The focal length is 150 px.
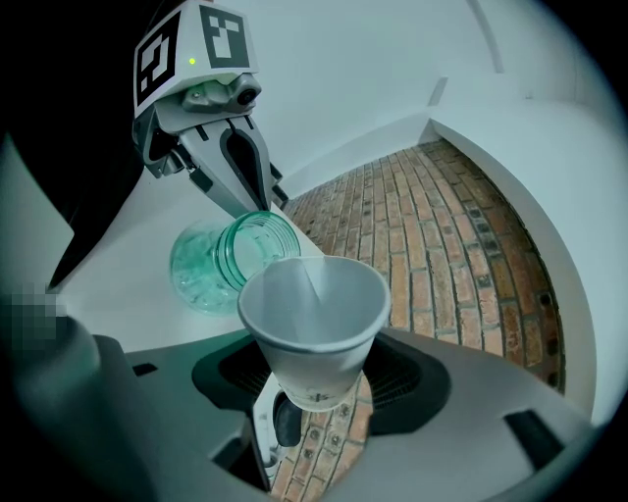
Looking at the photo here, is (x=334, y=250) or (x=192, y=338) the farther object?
(x=334, y=250)

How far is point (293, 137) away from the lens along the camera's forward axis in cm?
104.5

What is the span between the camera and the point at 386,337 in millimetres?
64

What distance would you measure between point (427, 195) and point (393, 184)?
7.86 inches

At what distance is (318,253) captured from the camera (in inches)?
21.90

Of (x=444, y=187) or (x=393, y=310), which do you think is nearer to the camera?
(x=393, y=310)

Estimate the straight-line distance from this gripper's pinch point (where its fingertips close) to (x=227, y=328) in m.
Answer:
0.244

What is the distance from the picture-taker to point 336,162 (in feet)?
3.431

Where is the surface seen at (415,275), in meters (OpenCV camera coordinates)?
(0.288, 0.058, 0.378)

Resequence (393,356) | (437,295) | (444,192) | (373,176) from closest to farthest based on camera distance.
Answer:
(393,356)
(437,295)
(444,192)
(373,176)

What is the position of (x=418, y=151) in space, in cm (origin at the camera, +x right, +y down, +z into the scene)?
(63.2, -63.9, 69.1)

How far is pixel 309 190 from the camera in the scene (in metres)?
1.277

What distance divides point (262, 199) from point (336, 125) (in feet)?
3.998

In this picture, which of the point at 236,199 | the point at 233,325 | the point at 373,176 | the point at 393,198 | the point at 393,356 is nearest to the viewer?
the point at 393,356

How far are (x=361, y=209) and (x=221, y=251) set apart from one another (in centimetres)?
69.7

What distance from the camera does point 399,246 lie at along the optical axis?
18.03 inches

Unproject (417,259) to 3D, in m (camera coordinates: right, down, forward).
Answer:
(0.309, 0.013, 0.398)

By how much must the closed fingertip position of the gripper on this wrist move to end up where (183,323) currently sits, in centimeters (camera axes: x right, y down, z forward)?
(-22.0, 6.4, 8.5)

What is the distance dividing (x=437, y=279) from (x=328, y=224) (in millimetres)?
565

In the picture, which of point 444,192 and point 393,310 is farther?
point 444,192

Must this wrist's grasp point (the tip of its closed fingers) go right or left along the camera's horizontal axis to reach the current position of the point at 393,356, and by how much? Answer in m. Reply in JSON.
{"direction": "right", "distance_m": 0.042}

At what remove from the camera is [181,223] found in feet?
0.713

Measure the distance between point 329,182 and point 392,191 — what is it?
62.4 cm

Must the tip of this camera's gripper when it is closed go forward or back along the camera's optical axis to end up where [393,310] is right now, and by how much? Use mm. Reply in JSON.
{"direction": "forward", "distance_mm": 256}

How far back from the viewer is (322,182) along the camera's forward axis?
3.958 feet

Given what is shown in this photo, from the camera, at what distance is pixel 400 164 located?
0.714 m

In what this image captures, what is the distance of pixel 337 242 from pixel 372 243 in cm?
16.6
